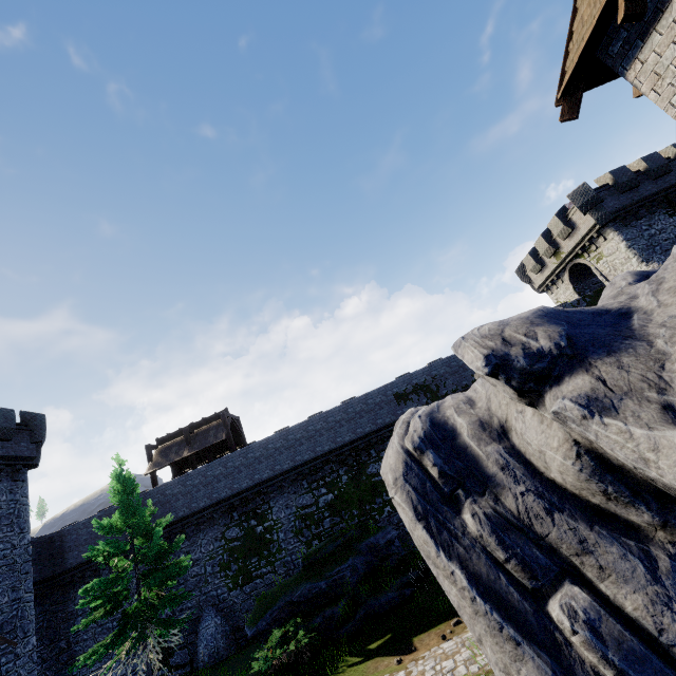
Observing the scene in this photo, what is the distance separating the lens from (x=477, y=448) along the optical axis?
407cm

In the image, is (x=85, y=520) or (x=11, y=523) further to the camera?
(x=85, y=520)

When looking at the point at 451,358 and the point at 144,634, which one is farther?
the point at 451,358

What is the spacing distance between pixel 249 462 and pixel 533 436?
2239 centimetres

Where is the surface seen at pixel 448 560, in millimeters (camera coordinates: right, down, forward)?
(1168, 2354, 3578)

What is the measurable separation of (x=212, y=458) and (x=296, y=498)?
884 cm

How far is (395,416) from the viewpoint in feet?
75.6

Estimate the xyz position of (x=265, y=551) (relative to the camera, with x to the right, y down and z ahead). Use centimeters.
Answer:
(-459, 1358, 2145)

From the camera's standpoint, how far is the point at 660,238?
22688 mm

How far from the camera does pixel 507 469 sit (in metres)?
3.69

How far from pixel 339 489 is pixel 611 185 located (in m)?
28.4

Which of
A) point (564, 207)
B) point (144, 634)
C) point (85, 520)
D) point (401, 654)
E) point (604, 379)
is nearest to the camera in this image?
point (604, 379)

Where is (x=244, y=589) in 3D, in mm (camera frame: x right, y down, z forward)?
(-5765, 15535, 20844)

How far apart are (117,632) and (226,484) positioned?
9.44m

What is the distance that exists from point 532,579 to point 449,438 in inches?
64.3

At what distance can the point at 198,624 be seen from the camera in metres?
20.5

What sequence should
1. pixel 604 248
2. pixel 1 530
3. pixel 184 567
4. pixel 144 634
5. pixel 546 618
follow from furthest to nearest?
pixel 604 248 → pixel 1 530 → pixel 184 567 → pixel 144 634 → pixel 546 618

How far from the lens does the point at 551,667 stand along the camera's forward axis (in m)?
2.75

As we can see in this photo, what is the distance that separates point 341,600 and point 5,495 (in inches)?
759

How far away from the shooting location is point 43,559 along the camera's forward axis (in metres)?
21.7

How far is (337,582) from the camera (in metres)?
15.6

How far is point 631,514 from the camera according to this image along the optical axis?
114 inches

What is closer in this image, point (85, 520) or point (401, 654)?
point (401, 654)
